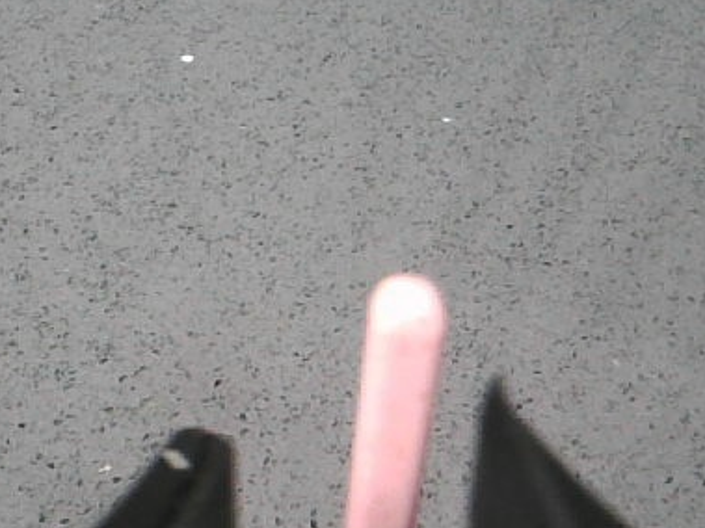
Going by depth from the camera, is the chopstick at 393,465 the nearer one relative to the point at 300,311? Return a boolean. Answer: true
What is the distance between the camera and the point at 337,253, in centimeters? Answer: I'd say 35.5cm.
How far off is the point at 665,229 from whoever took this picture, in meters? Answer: Close to 0.367m.
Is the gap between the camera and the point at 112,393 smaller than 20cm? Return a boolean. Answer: false
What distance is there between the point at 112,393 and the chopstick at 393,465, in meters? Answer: Roughly 0.236m.
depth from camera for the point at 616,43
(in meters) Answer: 0.437m, roughly.
